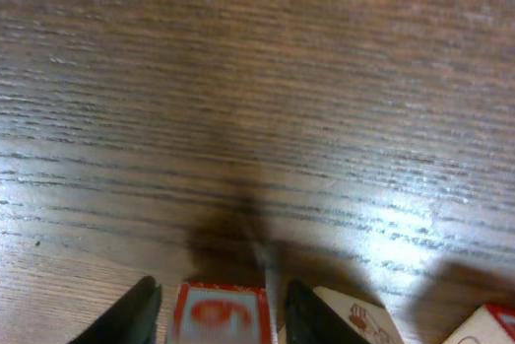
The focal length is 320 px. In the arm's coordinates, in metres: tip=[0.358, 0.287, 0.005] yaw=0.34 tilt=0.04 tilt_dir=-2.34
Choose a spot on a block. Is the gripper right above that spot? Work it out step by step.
Block: at (496, 331)
Going straight down, the gripper lands at: (219, 293)
Gap right in the image ≈ 0.088 m
Gap up in the image ≈ -0.015 m
Image right, in the arm's axes = (cos(yaw), sin(yaw)) = (cos(0.34), sin(0.34)) = (0.943, 0.333)
Image up, in the arm's axes = (-sin(yaw), cos(yaw)) = (-0.333, 0.943)
Move = gap right × image right + gap up × image up = 0.088 × (0.943, 0.333) + (-0.015) × (-0.333, 0.943) = (0.088, 0.015) m
Target = tip + move = (0.358, 0.287) + (0.088, 0.015) = (0.446, 0.302) m
Length of the move = √(0.088² + 0.015²) = 0.089 m
Lined up (within 0.02 m)? 0.089 ≥ 0.02, so no
